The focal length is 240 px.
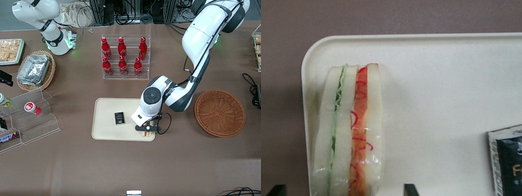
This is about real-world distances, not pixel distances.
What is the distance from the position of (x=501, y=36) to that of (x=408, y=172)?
0.553ft

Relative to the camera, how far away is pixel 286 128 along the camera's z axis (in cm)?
23.6

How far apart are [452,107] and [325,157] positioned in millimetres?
141

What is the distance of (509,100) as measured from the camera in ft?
0.826

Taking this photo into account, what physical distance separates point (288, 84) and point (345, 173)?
0.395 feet

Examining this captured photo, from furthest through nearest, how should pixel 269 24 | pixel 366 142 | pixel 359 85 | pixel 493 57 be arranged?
pixel 493 57
pixel 269 24
pixel 359 85
pixel 366 142

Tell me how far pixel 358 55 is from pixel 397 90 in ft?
0.169

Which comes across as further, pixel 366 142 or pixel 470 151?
pixel 470 151

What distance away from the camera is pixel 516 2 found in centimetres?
23.9

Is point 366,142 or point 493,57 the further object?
point 493,57

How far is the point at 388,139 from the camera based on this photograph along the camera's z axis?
0.247 metres

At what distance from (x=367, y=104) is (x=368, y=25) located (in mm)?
87

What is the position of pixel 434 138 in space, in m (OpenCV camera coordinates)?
(0.044, 0.042, 0.250)

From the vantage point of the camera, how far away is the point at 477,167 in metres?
0.259

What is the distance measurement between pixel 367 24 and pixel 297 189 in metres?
0.186

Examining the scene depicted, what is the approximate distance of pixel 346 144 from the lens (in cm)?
16.7

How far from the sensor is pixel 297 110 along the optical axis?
23.5 centimetres

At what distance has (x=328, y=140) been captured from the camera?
0.560ft

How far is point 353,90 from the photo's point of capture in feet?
0.633

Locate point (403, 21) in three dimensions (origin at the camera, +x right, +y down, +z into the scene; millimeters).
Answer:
(11, -75, 232)

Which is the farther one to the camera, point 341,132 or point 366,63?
point 366,63

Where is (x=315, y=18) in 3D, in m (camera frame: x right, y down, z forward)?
(-0.073, -0.077, 0.224)

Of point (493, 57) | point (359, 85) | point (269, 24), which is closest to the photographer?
point (359, 85)
